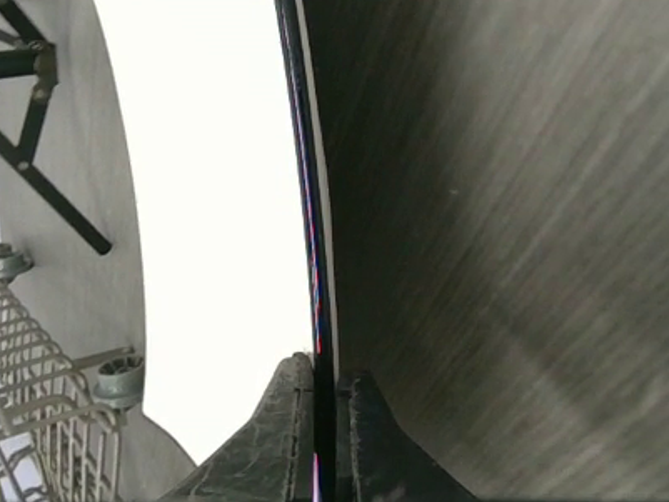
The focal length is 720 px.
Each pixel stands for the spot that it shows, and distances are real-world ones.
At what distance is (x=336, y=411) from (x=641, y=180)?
0.226 feet

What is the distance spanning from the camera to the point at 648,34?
12.3 centimetres

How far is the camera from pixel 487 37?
153mm

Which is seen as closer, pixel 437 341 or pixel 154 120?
pixel 437 341

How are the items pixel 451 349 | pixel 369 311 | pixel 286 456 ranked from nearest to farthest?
pixel 286 456 → pixel 451 349 → pixel 369 311

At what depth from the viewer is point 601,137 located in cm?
13.5

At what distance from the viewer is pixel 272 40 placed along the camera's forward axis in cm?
19.6

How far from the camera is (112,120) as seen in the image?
1.204 ft

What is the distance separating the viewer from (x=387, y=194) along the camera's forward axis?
0.193 meters

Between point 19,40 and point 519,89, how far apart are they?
0.318m

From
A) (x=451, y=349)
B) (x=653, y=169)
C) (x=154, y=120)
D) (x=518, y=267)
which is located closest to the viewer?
(x=653, y=169)

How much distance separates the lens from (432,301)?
18.7cm

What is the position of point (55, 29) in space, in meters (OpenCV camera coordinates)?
(-0.154, -0.122, 0.409)

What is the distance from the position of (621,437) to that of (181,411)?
219 millimetres

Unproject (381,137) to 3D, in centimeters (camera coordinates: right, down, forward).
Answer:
(1.2, -2.9, 19.0)

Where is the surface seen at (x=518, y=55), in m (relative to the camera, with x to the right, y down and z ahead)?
(0.037, -0.039, 0.147)

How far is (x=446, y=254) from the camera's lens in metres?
0.179

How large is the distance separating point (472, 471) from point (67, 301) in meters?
0.449

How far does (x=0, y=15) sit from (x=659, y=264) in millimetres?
331

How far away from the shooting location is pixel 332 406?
0.117 meters

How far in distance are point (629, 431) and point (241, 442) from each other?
86mm

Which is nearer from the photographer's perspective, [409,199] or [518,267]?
[518,267]

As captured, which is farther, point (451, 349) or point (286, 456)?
point (451, 349)
